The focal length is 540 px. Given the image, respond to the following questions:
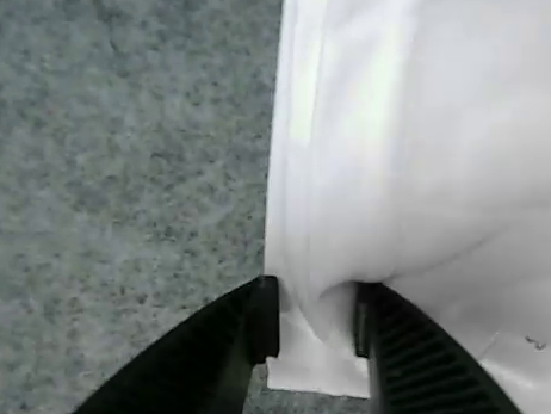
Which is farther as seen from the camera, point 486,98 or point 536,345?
point 536,345

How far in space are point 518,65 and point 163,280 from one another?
8.9cm

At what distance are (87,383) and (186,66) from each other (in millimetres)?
85

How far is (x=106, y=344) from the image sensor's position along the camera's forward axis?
0.447ft

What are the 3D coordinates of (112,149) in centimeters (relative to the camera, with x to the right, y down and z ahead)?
(-3.5, -1.2, 11.7)

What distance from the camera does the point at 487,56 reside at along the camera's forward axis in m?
0.10

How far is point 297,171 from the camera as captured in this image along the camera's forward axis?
11.3 centimetres

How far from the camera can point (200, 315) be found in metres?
0.11

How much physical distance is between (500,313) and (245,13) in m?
0.09

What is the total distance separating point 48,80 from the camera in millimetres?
113

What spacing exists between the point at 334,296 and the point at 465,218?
3.3cm

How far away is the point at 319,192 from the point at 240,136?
2.0cm

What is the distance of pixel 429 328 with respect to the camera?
4.08 inches

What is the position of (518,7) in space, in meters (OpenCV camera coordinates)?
(0.044, -0.036, 0.097)

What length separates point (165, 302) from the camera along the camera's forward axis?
0.13m

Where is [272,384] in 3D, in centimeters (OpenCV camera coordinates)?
(-0.1, 4.4, 13.6)

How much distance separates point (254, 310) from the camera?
0.11 meters

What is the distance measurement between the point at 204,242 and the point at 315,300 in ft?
0.09

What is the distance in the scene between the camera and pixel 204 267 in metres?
0.13

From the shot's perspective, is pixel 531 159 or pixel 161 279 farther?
pixel 161 279
